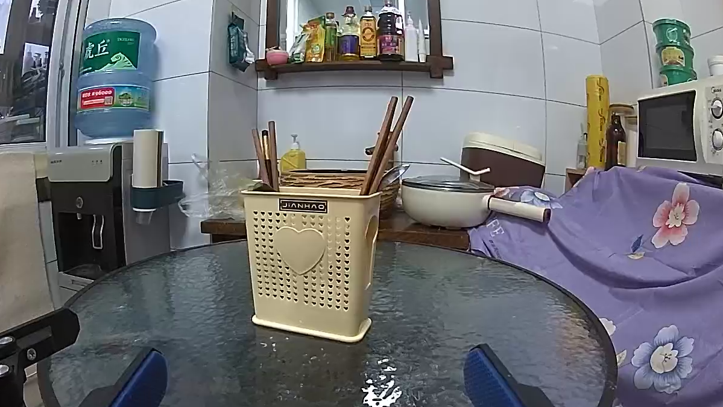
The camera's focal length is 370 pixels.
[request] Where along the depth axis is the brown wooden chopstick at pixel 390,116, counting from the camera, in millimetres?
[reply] 395 millimetres or so.
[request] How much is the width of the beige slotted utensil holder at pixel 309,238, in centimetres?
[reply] Probably around 13.6 centimetres.
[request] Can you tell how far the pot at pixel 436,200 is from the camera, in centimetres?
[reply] Approximately 96.7 centimetres.
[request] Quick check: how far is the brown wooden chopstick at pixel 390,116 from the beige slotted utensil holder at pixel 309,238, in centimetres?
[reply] roughly 16.5 centimetres
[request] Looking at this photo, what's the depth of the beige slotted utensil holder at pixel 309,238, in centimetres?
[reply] Depth: 37.8 centimetres.
